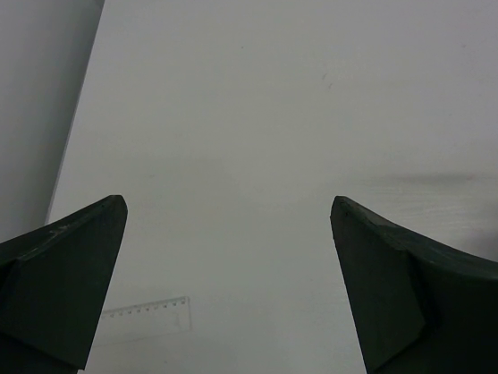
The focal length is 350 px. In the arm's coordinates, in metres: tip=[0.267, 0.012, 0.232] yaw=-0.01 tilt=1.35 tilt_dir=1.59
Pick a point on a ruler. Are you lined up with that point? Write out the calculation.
Ruler: at (167, 316)
Spot straight below the gripper: (270, 281)
Offset right in the image ≈ -0.109 m
Offset up in the image ≈ -0.032 m
Image right, in the arm's axes = (cos(yaw), sin(yaw)) = (cos(-0.01), sin(-0.01)) = (1.000, -0.010)
Image up, in the arm's axes = (-sin(yaw), cos(yaw)) = (0.010, 1.000)
Move = offset right × image right + offset up × image up = -0.109 × (1.000, -0.010) + (-0.032) × (0.010, 1.000) = (-0.109, -0.031) m
New position = tip + move = (0.267, 0.012) + (-0.109, -0.031) = (0.158, -0.019) m
Length of the move = √((-0.109)² + (-0.031)²) = 0.113 m
Lined up (within 0.02 m)? 0.113 ≥ 0.02, so no
